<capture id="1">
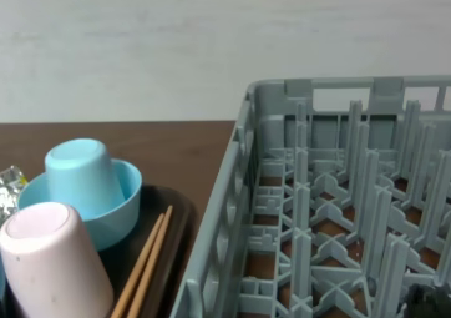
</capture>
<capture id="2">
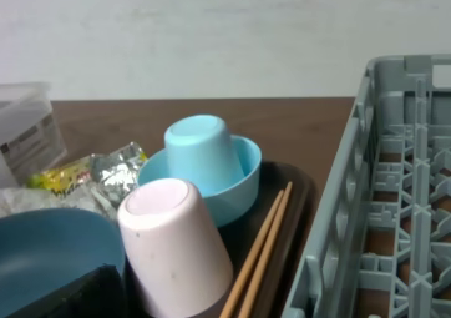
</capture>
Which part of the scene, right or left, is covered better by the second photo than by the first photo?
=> left
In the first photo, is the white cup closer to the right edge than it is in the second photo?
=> no
